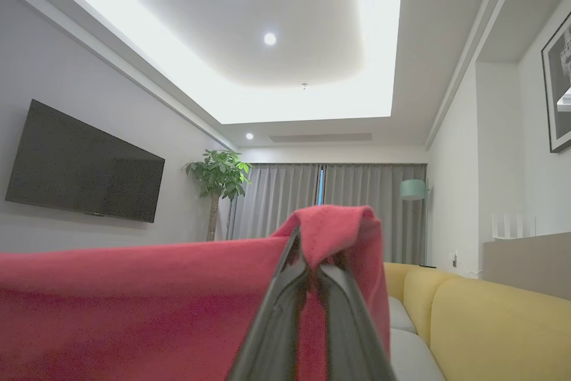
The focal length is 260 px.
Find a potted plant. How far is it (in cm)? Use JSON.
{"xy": [218, 175], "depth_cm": 332.2}
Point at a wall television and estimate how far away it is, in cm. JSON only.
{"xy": [82, 165], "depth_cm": 202.6}
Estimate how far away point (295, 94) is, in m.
2.92
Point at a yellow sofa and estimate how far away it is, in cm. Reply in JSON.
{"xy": [500, 317], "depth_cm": 67.2}
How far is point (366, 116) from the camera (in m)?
3.08
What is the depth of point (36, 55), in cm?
174.5
